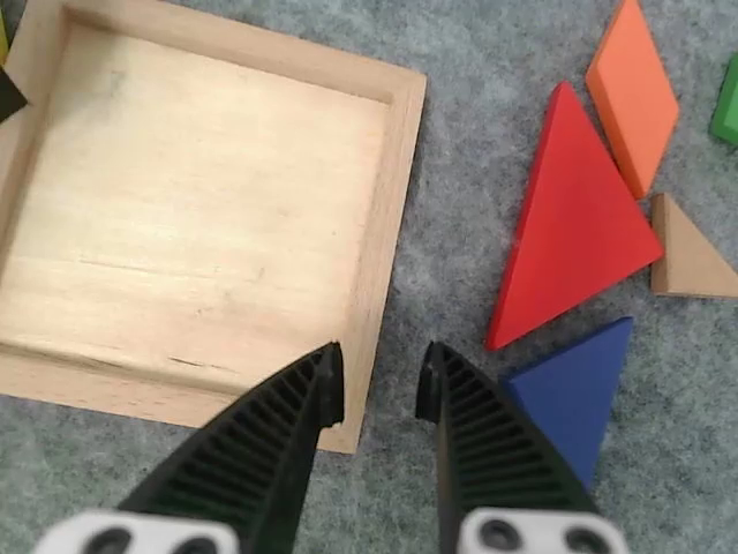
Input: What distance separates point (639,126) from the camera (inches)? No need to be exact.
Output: ~7 in
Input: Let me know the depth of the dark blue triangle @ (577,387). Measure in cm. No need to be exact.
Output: ~16 cm
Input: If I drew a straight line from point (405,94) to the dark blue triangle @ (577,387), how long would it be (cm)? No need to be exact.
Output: ~11 cm
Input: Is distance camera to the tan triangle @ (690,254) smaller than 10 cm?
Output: no
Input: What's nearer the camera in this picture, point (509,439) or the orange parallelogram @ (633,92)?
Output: point (509,439)
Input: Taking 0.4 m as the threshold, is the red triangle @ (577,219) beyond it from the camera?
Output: no
